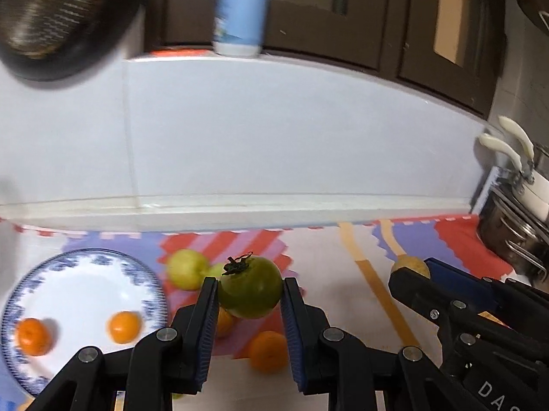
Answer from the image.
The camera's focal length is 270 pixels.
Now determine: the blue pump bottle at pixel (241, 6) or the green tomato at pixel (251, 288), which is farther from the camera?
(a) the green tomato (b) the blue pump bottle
b

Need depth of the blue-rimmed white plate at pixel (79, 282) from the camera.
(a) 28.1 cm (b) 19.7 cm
a

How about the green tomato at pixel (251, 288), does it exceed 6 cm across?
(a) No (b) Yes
a

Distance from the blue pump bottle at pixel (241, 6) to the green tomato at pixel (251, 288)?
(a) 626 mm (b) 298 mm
b

